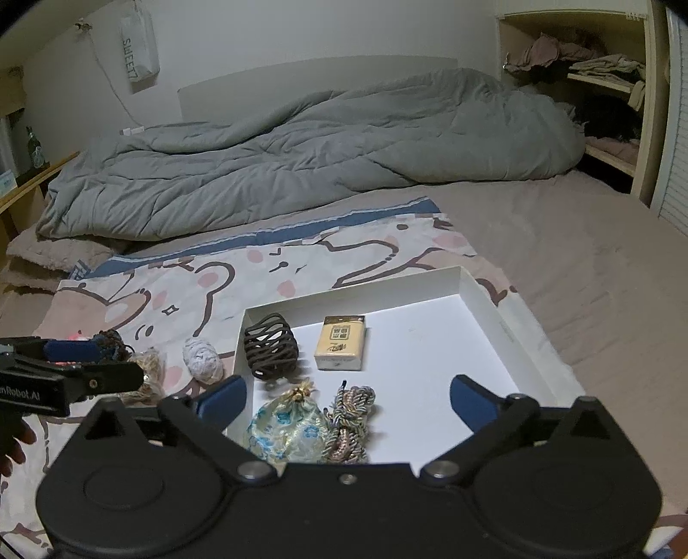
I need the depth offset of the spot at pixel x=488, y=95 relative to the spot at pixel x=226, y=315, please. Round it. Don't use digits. forty-three centimetres
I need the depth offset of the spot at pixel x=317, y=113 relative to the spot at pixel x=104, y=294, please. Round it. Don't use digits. thirty-nine centimetres
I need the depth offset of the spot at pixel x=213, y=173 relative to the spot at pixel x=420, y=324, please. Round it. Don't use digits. thirty-seven centimetres
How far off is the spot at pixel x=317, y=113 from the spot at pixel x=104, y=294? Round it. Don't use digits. eighty-five centimetres
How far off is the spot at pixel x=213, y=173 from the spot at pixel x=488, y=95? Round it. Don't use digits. ninety-eight centimetres
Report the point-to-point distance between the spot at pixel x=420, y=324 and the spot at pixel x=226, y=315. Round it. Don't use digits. thirty centimetres
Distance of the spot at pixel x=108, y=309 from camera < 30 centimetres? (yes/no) no
